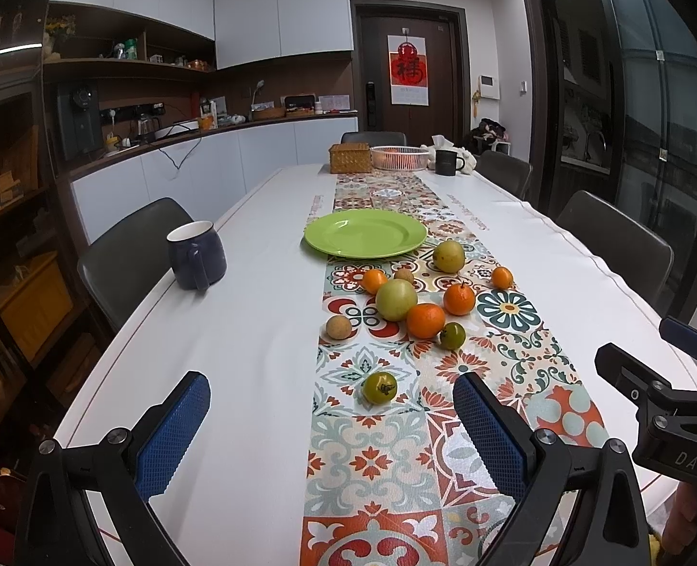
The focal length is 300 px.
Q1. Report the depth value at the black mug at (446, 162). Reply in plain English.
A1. The black mug at (446, 162) sits 101.5 centimeters from the camera.

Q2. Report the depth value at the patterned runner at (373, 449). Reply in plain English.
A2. The patterned runner at (373, 449) sits 20.7 centimeters from the camera.

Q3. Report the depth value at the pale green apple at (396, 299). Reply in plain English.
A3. The pale green apple at (396, 299) sits 32.1 centimeters from the camera.

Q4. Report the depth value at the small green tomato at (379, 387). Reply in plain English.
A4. The small green tomato at (379, 387) sits 23.3 centimeters from the camera.

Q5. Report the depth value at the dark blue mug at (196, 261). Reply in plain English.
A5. The dark blue mug at (196, 261) sits 36.7 centimeters from the camera.

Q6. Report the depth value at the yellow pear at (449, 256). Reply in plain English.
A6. The yellow pear at (449, 256) sits 40.4 centimeters from the camera.

